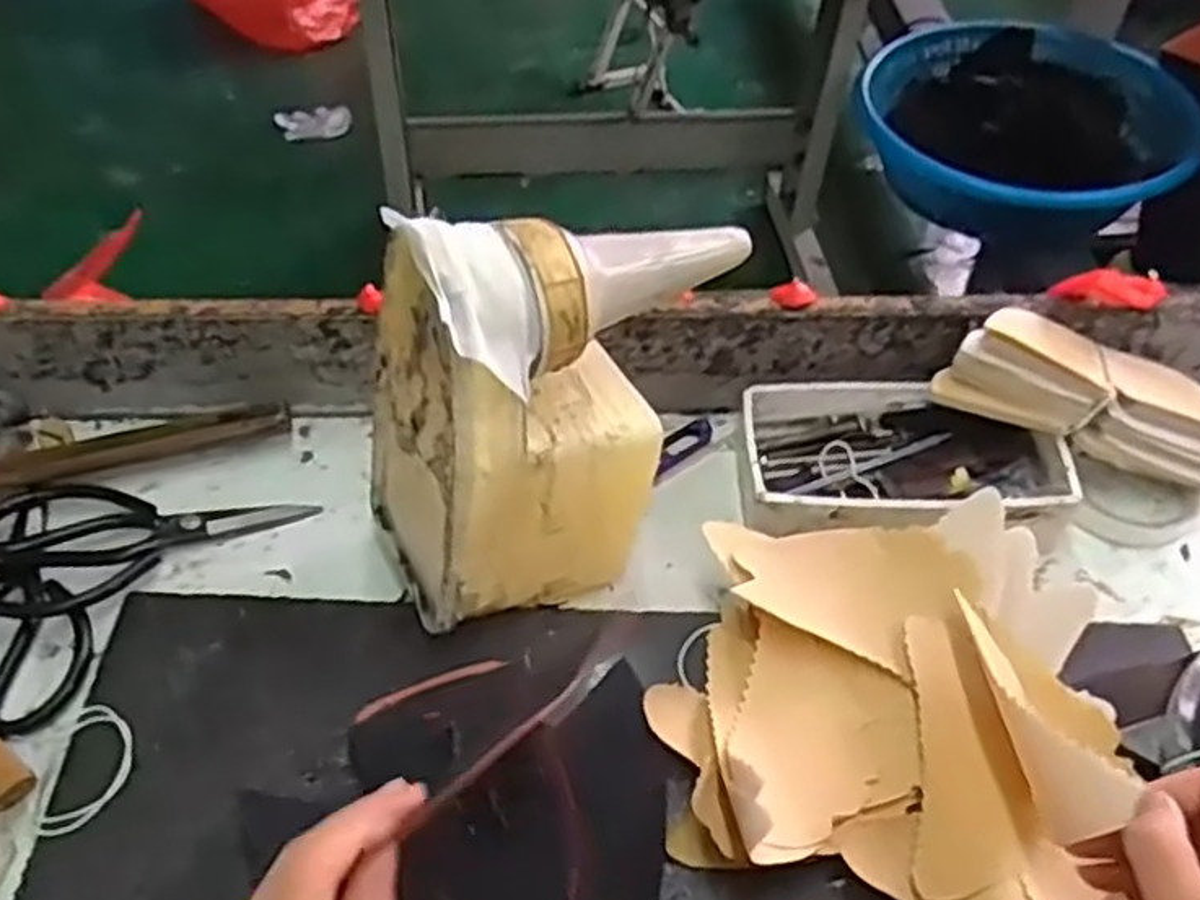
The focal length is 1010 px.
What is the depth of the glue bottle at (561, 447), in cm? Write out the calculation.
Endpoints: (537, 218), (537, 606)
Actual size ≈ 20.4 cm
Size in pixels = 606 − 218 = 388 px
Depth = focal length × actual size ÷ size in pixels = 1010 × 20.4 ÷ 388 = 53.1 cm
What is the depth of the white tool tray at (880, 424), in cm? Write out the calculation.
Endpoints: (740, 467), (1069, 446)
Actual size ≈ 20.0 cm
Size in pixels = √((1069 − 740)² + (467 − 446)²) = 330 px
Depth = focal length × actual size ÷ size in pixels = 1010 × 20.0 ÷ 330 = 61.2 cm
